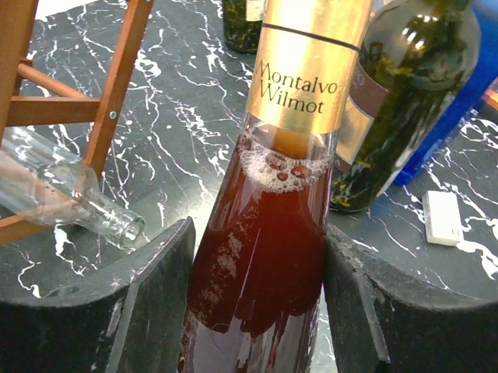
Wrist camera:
At a 10 mm opening, is the small white block located at x=444, y=218 too wide for the gripper fingers?
Yes
For a robot that picked up the wine bottle located at x=268, y=225, which way would it carry it to reach the small white block located at x=444, y=218, left or right in the frame?
Right
In terms of the image's left and right, which way does the wine bottle located at x=268, y=225 go to reach the dark green bottle located at x=398, y=102?
Right
